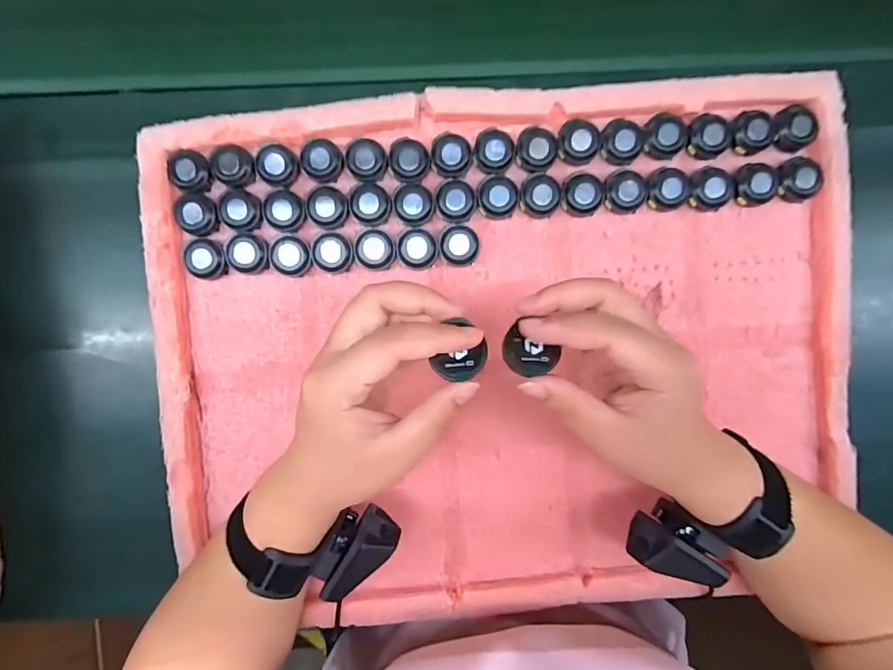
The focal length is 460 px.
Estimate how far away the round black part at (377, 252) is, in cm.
32.8
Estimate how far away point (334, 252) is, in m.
0.319
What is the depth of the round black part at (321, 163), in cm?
32.1
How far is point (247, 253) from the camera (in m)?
0.321
